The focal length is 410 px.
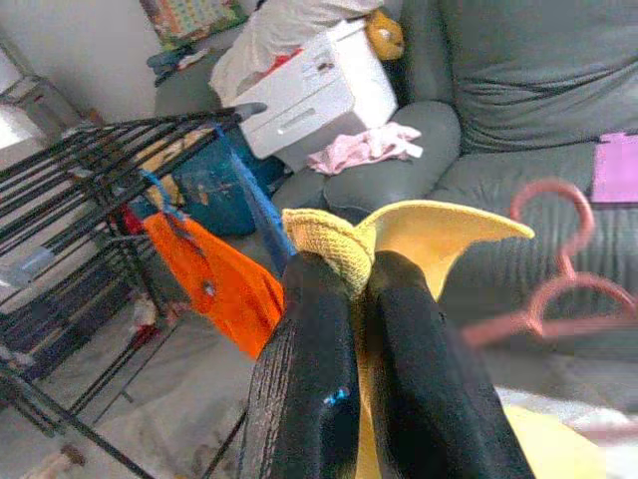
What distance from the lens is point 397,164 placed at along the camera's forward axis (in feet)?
3.386

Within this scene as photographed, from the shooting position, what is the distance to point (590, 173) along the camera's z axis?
0.952m

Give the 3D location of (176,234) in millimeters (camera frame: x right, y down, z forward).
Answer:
(-264, -10, 737)

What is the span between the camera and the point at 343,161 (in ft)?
3.499

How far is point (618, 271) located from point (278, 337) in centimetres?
90.1

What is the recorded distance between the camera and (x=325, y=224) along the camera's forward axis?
0.258 ft

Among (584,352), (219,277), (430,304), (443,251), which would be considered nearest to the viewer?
(430,304)

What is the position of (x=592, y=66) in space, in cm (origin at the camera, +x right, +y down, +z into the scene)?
(73.4, -46.7, 107.8)

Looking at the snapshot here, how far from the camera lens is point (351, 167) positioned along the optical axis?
1.049m

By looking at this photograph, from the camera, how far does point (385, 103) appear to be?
1.318m

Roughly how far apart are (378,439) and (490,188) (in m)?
1.080

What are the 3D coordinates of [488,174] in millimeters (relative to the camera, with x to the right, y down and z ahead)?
(460, -179, 1099)

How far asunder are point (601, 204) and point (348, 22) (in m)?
0.877

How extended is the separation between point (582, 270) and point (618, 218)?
0.130 meters

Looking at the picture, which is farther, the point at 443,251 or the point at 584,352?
the point at 584,352

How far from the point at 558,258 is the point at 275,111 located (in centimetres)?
81.6

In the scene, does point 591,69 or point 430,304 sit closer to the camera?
point 430,304

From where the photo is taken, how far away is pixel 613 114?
3.583 ft

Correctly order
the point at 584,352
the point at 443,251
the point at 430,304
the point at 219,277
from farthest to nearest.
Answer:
1. the point at 584,352
2. the point at 219,277
3. the point at 443,251
4. the point at 430,304

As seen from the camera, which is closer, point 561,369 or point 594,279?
point 594,279

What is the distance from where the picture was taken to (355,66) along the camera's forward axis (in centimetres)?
114.1

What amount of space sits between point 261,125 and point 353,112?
28.0 centimetres

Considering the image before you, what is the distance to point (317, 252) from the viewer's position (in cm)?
8.3
